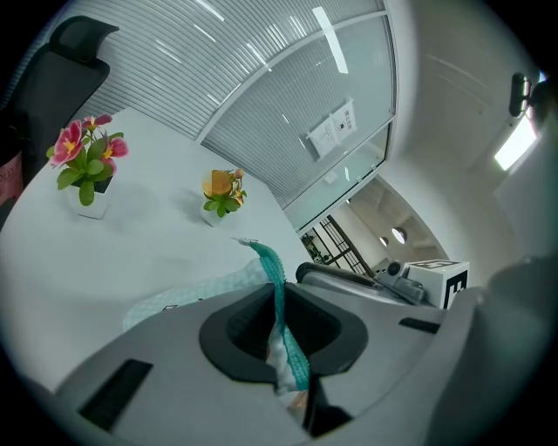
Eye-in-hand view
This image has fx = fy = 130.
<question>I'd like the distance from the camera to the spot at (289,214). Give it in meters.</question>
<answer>2.029 meters, roughly.</answer>
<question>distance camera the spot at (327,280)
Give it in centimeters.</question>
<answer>About 10.0 centimeters from the camera.</answer>
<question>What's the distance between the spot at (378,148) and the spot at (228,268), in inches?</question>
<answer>The distance is about 92.6 inches.</answer>
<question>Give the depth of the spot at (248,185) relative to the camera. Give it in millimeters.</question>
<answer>The camera is 738 millimeters from the spot at (248,185).</answer>
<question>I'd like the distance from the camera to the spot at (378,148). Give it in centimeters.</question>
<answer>152.4 centimeters, roughly.</answer>
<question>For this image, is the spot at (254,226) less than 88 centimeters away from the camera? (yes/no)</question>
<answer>Yes.</answer>
